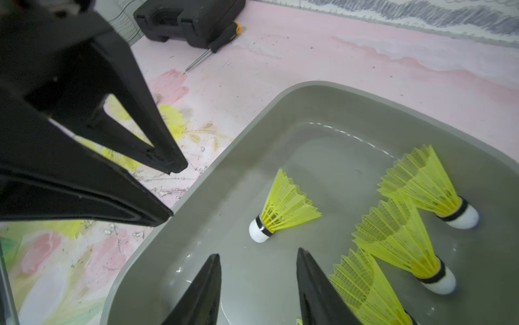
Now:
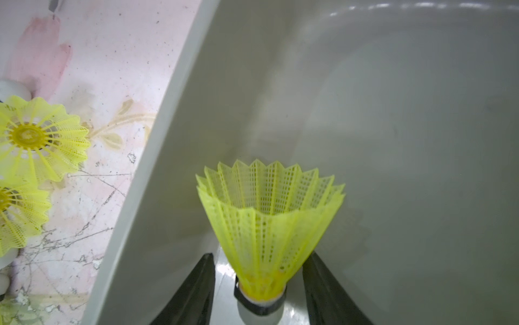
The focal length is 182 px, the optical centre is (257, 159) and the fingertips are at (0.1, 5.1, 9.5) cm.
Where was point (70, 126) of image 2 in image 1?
[174, 124]
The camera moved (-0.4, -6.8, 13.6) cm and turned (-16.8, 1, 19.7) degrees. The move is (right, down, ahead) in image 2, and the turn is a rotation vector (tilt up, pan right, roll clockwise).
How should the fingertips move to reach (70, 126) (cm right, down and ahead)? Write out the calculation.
In image 1: (174, 124)
Lens distortion: small, but non-square pixels can throw off triangulation
Depth ≈ 17.2 cm
Right of the camera ≈ -17.8 cm
Down from the camera ≈ -2.8 cm
From the fingertips = (right, down, depth) - fingertips = (-17.8, -2.8, 17.2) - (0.1, 5.1, 9.5) = (-17.9, -7.9, 7.7) cm
Between the fingers? no
